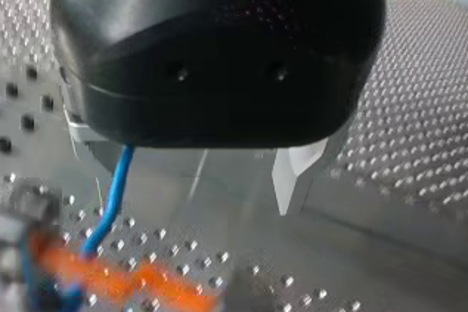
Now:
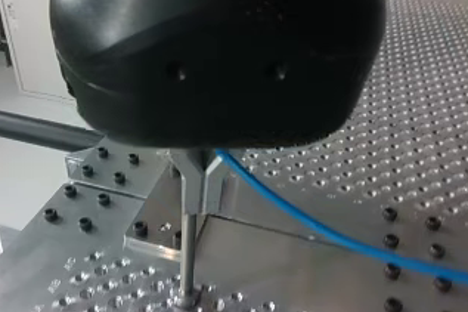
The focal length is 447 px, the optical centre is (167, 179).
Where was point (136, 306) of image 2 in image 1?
out of view
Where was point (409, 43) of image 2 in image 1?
out of view
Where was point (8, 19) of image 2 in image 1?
out of view
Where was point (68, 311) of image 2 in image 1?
out of view
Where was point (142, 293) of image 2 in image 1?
out of view
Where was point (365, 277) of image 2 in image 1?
out of view
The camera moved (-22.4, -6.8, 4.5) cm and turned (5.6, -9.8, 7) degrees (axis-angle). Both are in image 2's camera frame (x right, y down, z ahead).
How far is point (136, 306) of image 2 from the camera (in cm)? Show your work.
Same point in image 1: out of view, so can't triangulate
Depth by eye ~ 27.8 cm
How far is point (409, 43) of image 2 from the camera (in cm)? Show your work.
Same point in image 1: out of view, so can't triangulate
Depth by eye ~ 62.3 cm
